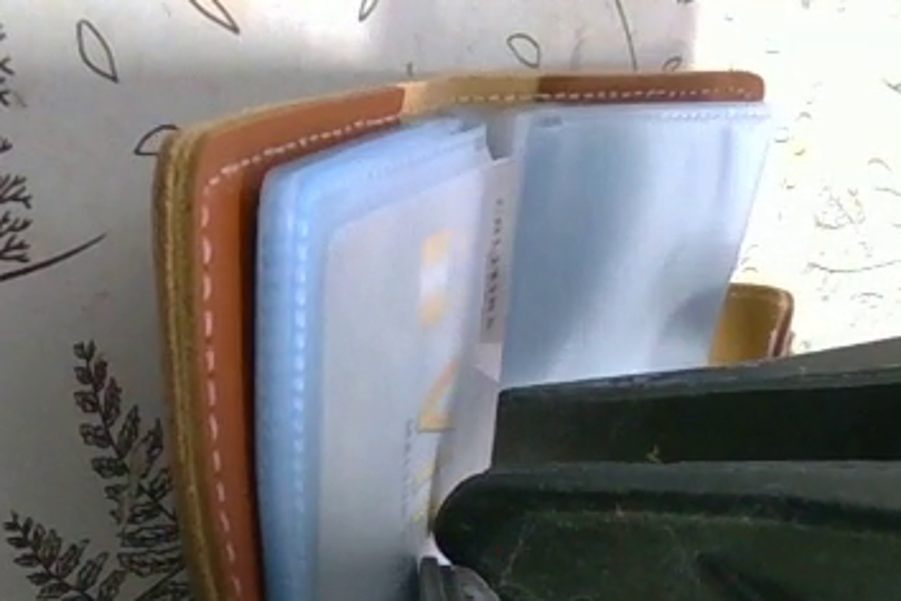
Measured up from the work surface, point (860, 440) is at 57 mm.
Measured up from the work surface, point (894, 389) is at 60 mm.
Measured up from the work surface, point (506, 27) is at 0 mm.
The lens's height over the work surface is 106 mm.
